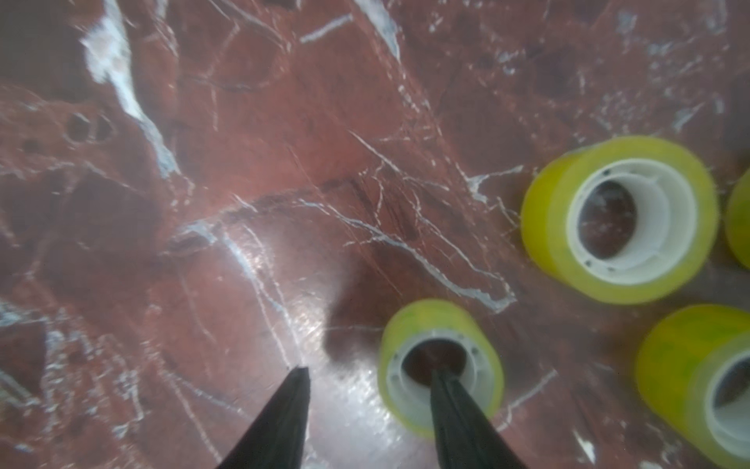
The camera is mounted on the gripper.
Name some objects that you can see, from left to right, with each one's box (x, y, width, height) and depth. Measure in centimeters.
1. yellow tape roll: [378, 299, 126, 138], 9.5 cm
2. yellow tape roll: [521, 136, 198, 168], 8.0 cm

